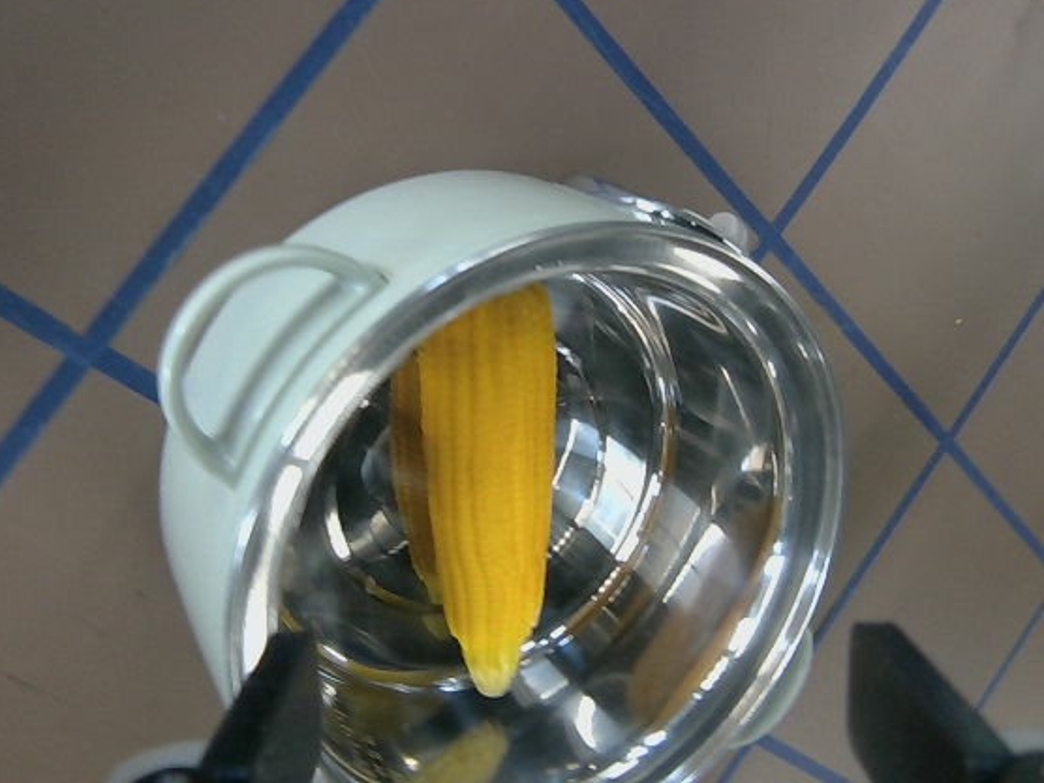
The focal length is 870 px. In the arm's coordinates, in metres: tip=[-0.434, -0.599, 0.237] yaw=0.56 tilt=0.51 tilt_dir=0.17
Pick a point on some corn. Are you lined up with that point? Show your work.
Corn: at (489, 365)
Spot straight below the gripper: (278, 330)
Offset right in the picture ≈ 0.052 m
Offset up in the picture ≈ 0.004 m
Picture right, in the arm's axes = (cos(yaw), sin(yaw)) = (cos(0.56), sin(0.56)) = (0.847, 0.531)
Picture up, in the arm's axes = (-sin(yaw), cos(yaw)) = (-0.531, 0.847)
Move = offset right · picture right + offset up · picture up = 0.052 · (0.847, 0.531) + 0.004 · (-0.531, 0.847) = (0.042, 0.031) m
Goal = tip + move = (-0.434, -0.599) + (0.042, 0.031) = (-0.392, -0.568) m
Distance to move = √(0.042² + 0.031²) = 0.052 m
Lined up (within 0.02 m)? 0.052 ≥ 0.02, so no
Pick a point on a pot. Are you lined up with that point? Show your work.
Pot: at (701, 455)
Spot straight below the gripper: (278, 330)
Offset right in the picture ≈ 0.159 m
Offset up in the picture ≈ -0.059 m
Picture right, in the arm's axes = (cos(yaw), sin(yaw)) = (cos(0.56), sin(0.56)) = (0.847, 0.531)
Picture up, in the arm's axes = (-sin(yaw), cos(yaw)) = (-0.531, 0.847)
Move = offset right · picture right + offset up · picture up = 0.159 · (0.847, 0.531) + (-0.059) · (-0.531, 0.847) = (0.166, 0.034) m
Goal = tip + move = (-0.434, -0.599) + (0.166, 0.034) = (-0.268, -0.565) m
Distance to move = √(0.166² + 0.034²) = 0.169 m
Lined up (within 0.02 m)? 0.169 ≥ 0.02, so no
